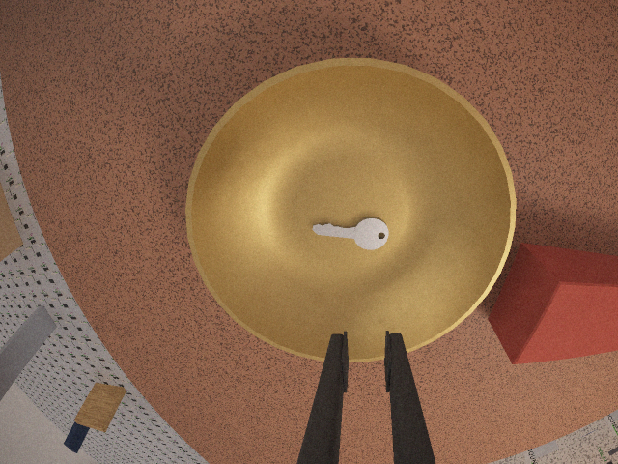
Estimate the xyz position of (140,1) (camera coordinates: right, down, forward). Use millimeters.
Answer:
(-100, -128, 125)

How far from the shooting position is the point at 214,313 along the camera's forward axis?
212mm

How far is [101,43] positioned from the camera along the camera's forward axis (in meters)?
0.136

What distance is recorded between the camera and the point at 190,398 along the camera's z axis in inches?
10.59

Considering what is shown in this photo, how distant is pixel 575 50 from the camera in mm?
111

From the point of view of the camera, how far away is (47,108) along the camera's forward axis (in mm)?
155

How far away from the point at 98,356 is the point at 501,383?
231.2 cm

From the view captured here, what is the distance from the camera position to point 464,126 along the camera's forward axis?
11.5cm

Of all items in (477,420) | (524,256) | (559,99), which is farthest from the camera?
(477,420)

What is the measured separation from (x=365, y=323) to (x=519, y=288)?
0.101m

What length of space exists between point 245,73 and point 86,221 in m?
0.156

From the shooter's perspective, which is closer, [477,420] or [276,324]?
[276,324]

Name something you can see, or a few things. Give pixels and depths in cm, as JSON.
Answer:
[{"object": "bowl", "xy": [345, 175], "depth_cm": 15.7}, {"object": "block", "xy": [571, 304], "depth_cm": 13.0}, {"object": "key", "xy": [357, 232], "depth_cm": 16.7}]

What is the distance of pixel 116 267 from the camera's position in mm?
204

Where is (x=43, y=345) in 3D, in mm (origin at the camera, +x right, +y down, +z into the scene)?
(-2215, 906, 1806)

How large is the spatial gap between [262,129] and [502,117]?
12.6 cm

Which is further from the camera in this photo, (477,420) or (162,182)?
(477,420)

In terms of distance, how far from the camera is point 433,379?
22.9cm
